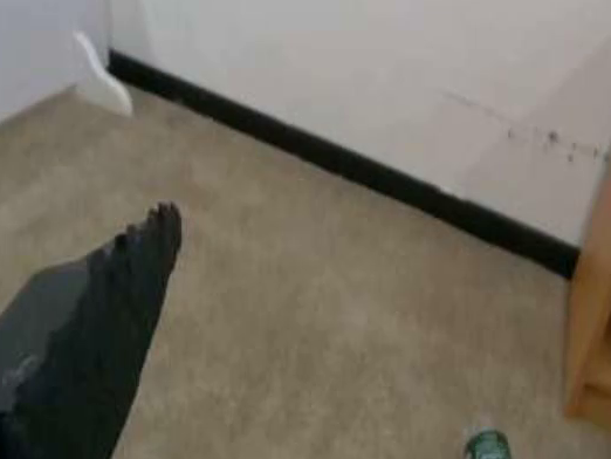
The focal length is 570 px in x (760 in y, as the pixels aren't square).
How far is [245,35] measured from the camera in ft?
3.988

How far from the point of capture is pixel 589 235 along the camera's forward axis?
3.186 feet

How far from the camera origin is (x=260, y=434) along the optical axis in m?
0.746

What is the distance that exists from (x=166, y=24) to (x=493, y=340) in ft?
2.832

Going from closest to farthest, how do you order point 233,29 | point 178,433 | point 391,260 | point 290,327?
1. point 178,433
2. point 290,327
3. point 391,260
4. point 233,29

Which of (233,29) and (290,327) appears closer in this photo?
(290,327)

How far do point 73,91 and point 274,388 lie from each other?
2.593 ft

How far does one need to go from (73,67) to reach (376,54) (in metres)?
0.663

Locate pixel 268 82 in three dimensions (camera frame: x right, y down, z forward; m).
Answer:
(-0.074, -0.236, 1.232)

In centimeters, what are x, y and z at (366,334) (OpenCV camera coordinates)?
(10.0, 12.4, 89.4)

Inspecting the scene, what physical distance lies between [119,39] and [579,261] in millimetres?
1068

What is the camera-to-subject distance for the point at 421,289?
987 mm

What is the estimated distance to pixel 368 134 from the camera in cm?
116.9

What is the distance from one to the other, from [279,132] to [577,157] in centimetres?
61.1

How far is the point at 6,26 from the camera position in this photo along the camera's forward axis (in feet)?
3.650

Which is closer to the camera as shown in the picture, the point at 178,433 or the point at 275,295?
the point at 178,433

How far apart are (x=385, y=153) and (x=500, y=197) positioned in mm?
242

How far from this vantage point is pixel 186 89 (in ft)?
4.325

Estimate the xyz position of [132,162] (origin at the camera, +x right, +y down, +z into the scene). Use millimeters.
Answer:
(-331, -99, 1151)

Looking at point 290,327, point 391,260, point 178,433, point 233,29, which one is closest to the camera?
point 178,433

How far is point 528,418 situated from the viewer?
0.812 m

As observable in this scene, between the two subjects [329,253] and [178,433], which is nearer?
[178,433]

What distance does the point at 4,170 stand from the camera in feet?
3.530
